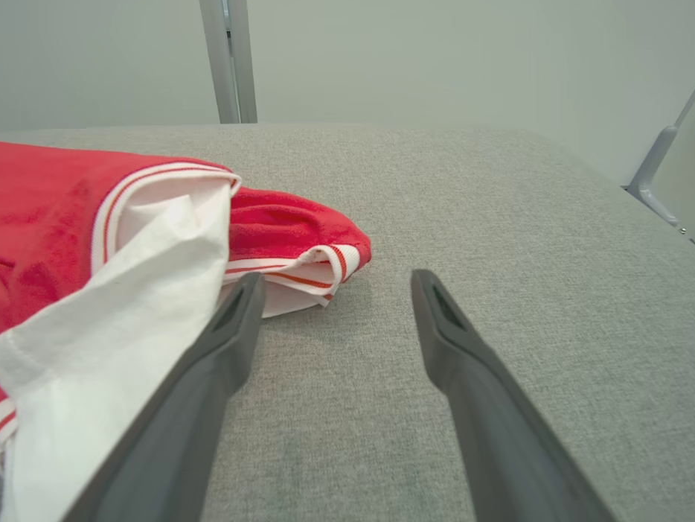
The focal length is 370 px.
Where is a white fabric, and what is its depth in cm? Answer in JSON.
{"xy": [81, 363], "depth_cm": 12.8}
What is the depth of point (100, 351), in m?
0.129
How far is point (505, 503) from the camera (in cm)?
5.6
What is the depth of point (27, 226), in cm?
20.7
